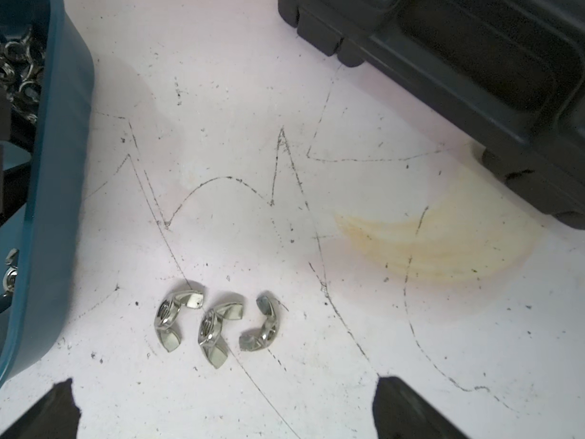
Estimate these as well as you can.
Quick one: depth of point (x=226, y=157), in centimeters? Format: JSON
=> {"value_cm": 21.4}
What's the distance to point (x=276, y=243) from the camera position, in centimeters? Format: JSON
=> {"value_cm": 21.2}
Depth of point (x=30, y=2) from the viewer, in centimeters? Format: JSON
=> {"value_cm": 17.8}
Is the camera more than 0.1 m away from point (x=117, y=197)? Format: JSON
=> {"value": true}
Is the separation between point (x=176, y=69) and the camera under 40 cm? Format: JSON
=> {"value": true}
